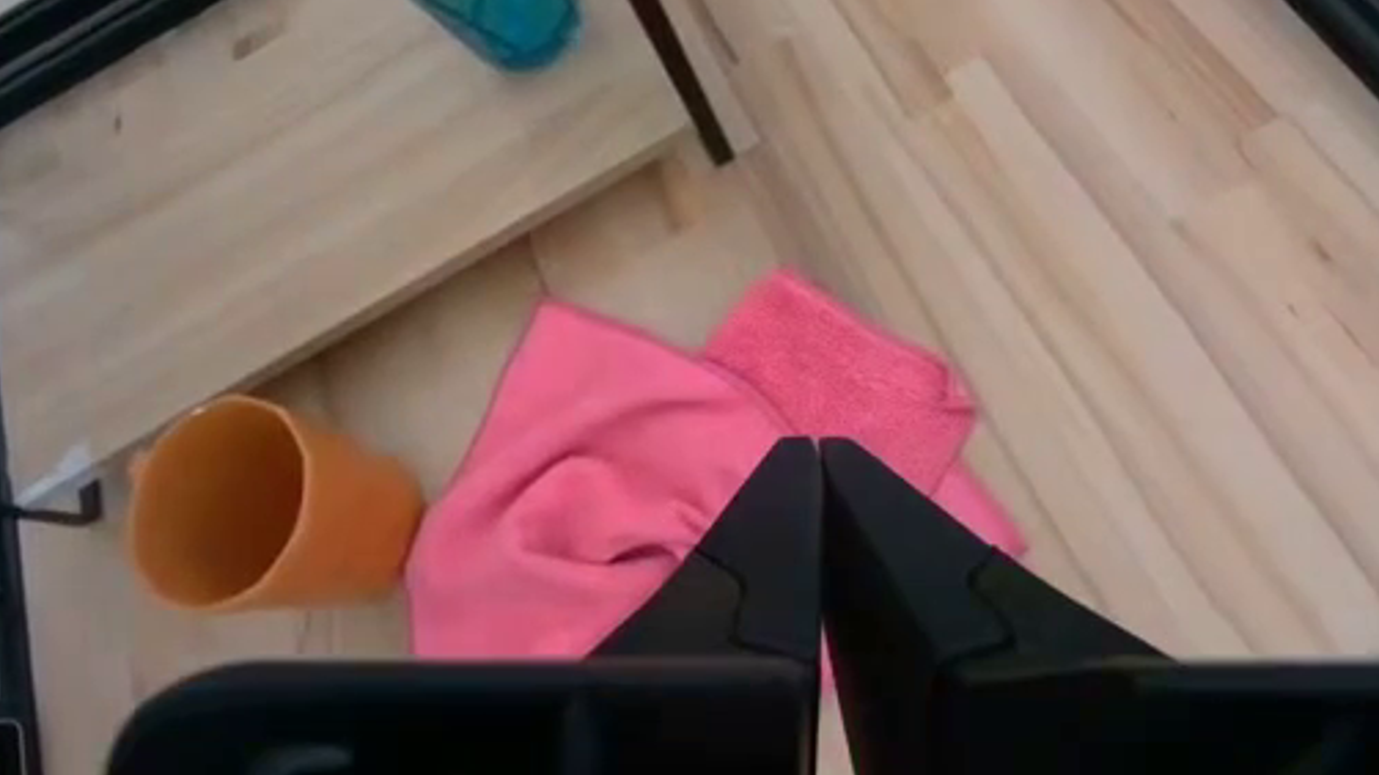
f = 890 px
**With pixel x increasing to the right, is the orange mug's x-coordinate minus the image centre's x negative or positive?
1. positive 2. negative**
2.

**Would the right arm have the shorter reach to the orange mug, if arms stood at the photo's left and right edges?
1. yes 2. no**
2.

